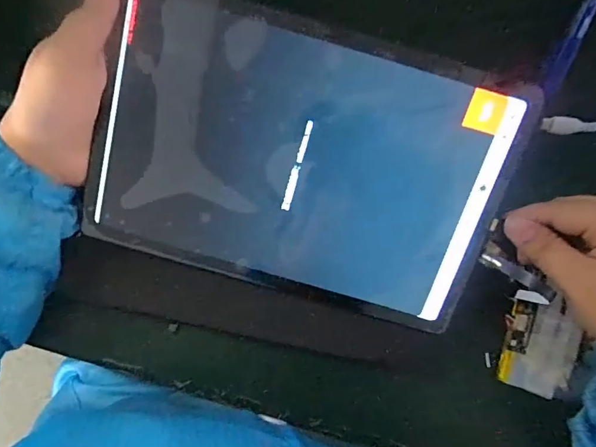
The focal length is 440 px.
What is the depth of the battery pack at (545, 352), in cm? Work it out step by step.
Opposite edges: (559, 296), (539, 396)
Actual size ≈ 6.9 cm
Size in pixels = √((559 − 539)² + (396 − 296)²) = 102 px
Distance = focal length × actual size ÷ size in pixels = 440 × 6.9 ÷ 102 = 29.8 cm
